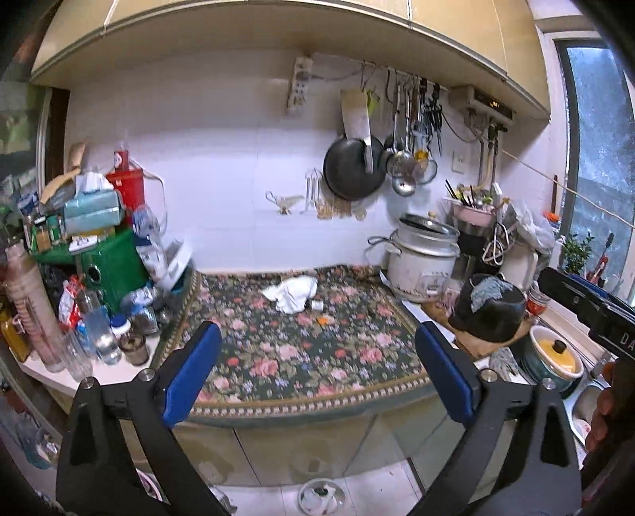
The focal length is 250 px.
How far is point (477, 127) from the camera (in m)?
0.769
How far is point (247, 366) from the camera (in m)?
0.491
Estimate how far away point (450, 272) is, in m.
0.744
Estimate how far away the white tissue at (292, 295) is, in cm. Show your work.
Physical size ~ 10.4 cm
Edge pixels: (286, 280), (300, 311)
Apparent size = sqrt((300 - 286)**2 + (311 - 280)**2) = 34 px
Depth = focal length * physical size / apparent size = 250 * 10.4 / 34 = 76.5 cm
